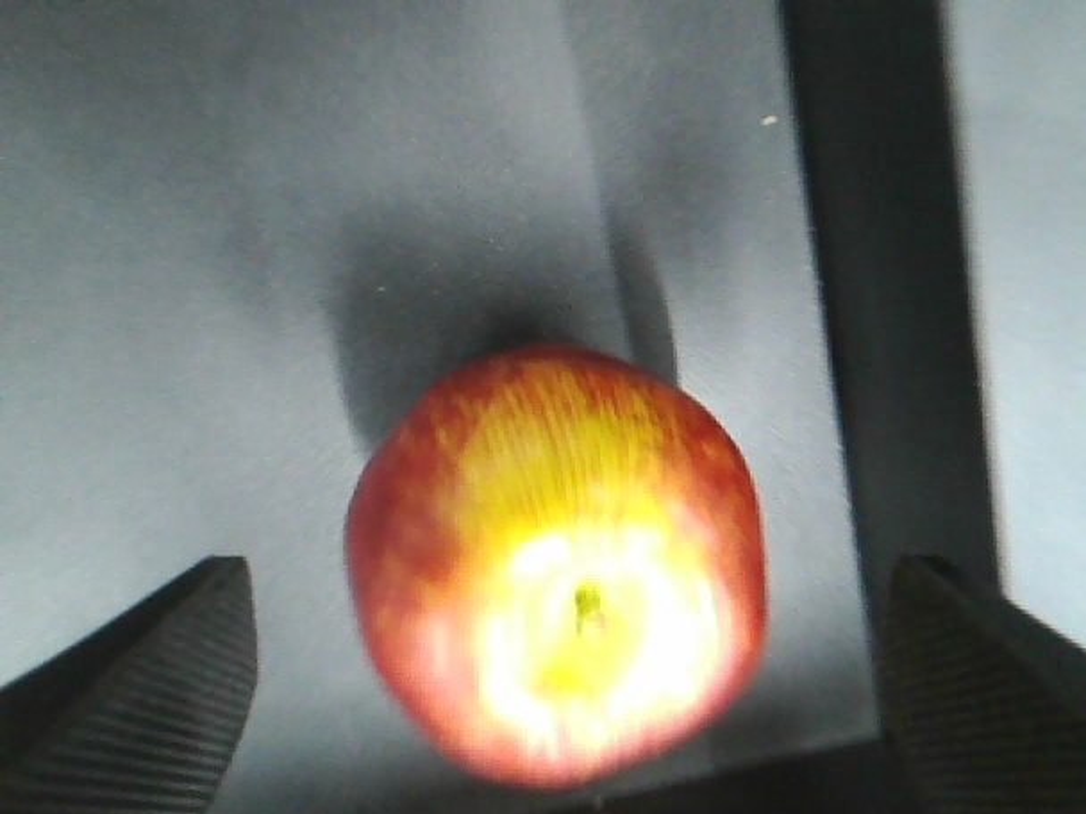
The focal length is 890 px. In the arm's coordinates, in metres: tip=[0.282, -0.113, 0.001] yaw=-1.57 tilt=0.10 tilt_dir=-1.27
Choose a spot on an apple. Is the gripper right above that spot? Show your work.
Apple: pixel (554, 527)
Going straight down, the gripper lands at: (564, 558)
Gap right in the picture ≈ -0.002 m
Gap up in the picture ≈ 0.005 m
Picture right, in the arm's axes = (cos(yaw), sin(yaw)) = (cos(-1.57), sin(-1.57)) = (0.001, -1.000)
Picture up, in the arm's axes = (-sin(yaw), cos(yaw)) = (1.000, 0.001)
Move = gap right · picture right + gap up · picture up = -0.002 · (0.001, -1.000) + 0.005 · (1.000, 0.001) = (0.005, 0.002) m
Goal = tip + move = (0.282, -0.113) + (0.005, 0.002) = (0.287, -0.111) m
Length of the move = √(0.005² + 0.002²) = 0.005 m
Lined up (within 0.02 m)? 0.005 < 0.02, so yes
